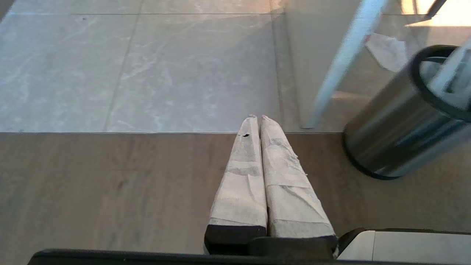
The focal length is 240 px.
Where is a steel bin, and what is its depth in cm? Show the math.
Pixel: (397, 136)
Endpoints: (390, 81), (434, 158)
Apparent size = sqrt((434 - 390)^2 + (158 - 81)^2) = 89 px
Physical size: about 22.3 cm
Depth = focal length * physical size / apparent size = 240 * 22.3 / 89 = 60.1 cm
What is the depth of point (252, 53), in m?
0.981
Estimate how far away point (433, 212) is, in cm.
69.8
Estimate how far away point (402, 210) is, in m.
0.700
